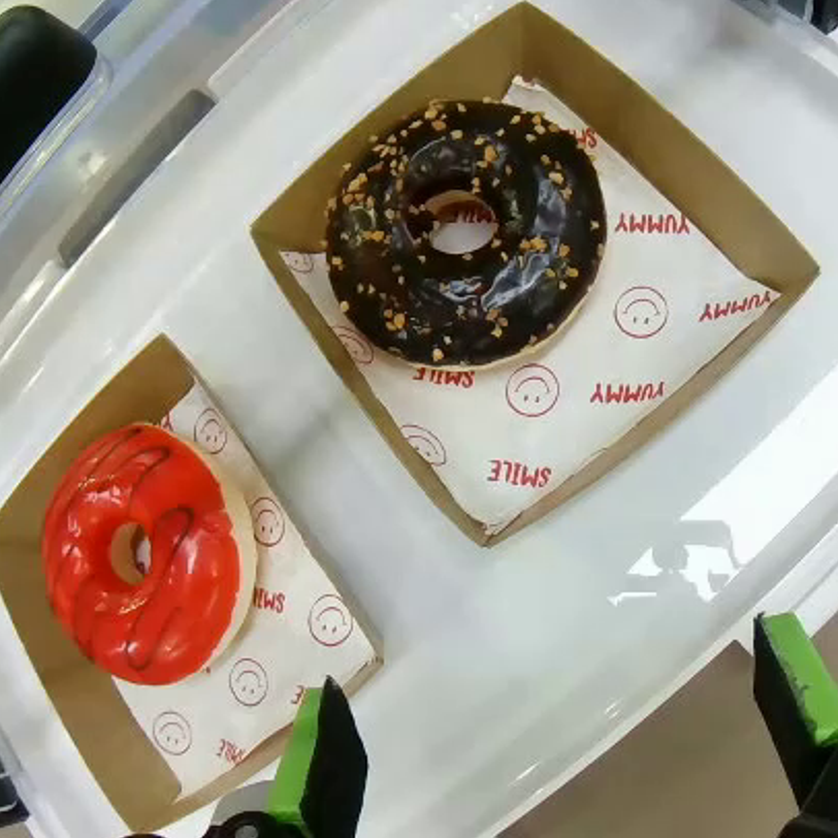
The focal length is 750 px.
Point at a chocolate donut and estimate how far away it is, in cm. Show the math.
Location: (426, 304)
Edge pixels: (327, 233), (605, 233)
Size in the image = 605 − 327 = 278 px
Actual size ≈ 9.0 cm
Depth = focal length × actual size ÷ size in the image = 750 × 9.0 ÷ 278 = 24.3 cm
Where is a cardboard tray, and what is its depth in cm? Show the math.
Location: (523, 42)
Edge pixels: (361, 402), (683, 127)
Size in the image = √((683 − 361)² + (402 − 127)²) = 423 px
Actual size ≈ 13.9 cm
Depth = focal length × actual size ÷ size in the image = 750 × 13.9 ÷ 423 = 24.6 cm
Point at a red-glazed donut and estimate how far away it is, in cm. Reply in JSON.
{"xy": [155, 630], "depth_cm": 23.9}
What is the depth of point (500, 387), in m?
0.250
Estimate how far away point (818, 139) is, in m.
0.233
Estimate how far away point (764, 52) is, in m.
0.240
